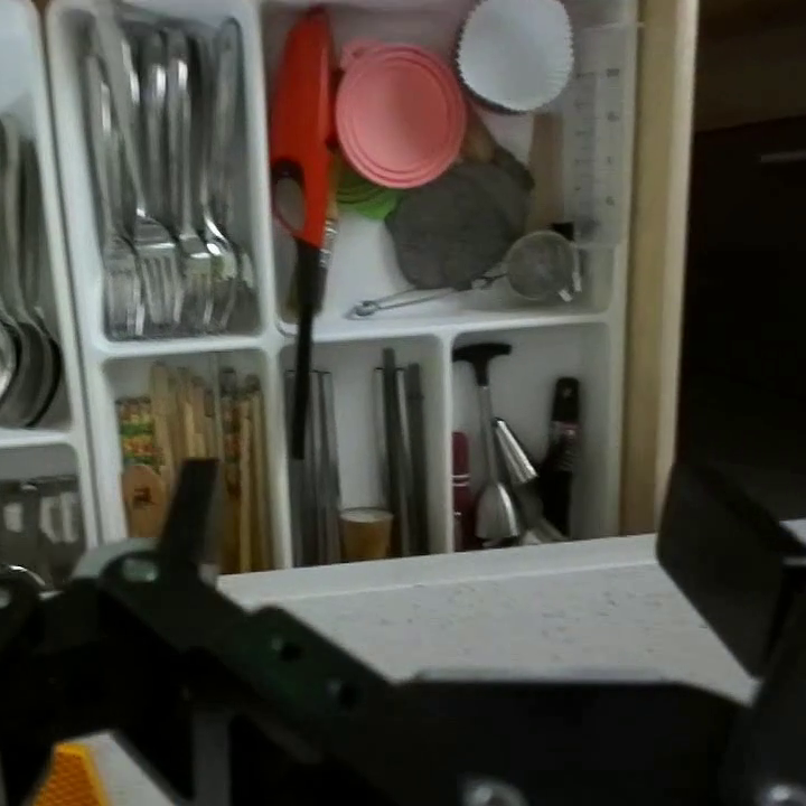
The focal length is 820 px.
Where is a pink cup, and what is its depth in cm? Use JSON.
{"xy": [399, 91], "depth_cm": 53.4}
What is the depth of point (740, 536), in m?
0.133
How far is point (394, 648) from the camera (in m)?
0.470
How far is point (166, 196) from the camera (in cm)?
53.8
